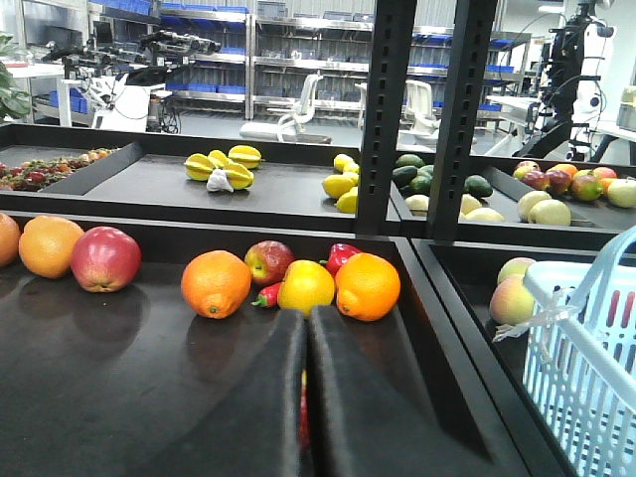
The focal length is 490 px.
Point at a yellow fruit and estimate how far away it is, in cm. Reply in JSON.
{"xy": [308, 287], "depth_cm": 66.1}
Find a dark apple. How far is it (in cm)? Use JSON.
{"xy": [559, 178], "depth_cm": 140.7}
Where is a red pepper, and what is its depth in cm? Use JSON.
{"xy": [268, 295], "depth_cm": 70.9}
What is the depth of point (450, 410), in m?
0.489
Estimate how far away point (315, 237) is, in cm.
83.0
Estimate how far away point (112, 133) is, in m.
1.572
